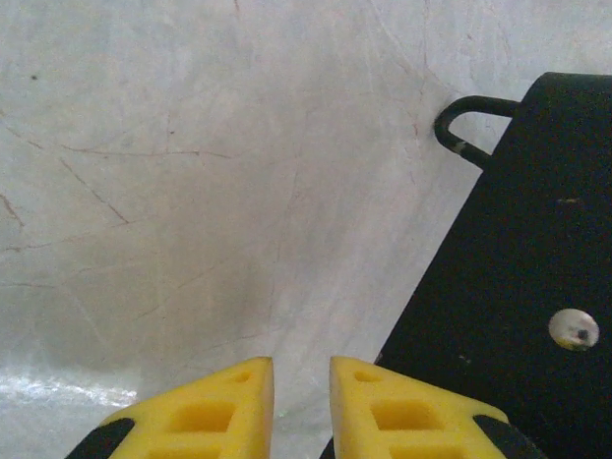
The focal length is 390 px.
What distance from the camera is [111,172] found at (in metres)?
0.07

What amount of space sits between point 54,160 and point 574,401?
95 mm

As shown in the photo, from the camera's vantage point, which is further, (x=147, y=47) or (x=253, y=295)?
(x=253, y=295)

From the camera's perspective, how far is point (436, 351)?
79 mm

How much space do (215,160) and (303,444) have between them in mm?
113

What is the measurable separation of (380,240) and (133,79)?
8.1 centimetres

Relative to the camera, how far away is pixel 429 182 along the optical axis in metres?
0.12

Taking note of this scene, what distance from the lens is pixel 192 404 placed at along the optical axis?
2.74 inches

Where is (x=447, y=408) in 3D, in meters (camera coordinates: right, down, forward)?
(0.024, 0.031, 0.066)

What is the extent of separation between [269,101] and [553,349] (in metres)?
0.07

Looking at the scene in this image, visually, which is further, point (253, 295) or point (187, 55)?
point (253, 295)

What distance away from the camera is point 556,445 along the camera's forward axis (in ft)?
0.21

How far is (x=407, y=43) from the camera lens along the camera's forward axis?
9.7 centimetres

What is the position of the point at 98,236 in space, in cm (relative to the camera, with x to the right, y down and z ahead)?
(-3.9, 0.1, 7.2)

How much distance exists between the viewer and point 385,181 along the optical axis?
111 millimetres

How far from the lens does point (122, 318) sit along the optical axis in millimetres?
81

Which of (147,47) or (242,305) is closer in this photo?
(147,47)

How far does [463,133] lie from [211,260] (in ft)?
0.29

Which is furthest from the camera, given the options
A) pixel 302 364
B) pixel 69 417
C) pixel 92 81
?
pixel 302 364

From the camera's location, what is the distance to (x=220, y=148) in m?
0.08

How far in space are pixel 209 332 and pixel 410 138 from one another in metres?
0.08

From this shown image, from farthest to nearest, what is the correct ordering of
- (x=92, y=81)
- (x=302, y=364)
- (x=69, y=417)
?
(x=302, y=364), (x=69, y=417), (x=92, y=81)

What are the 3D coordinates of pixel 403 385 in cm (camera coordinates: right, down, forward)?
(1.9, 3.0, 7.4)
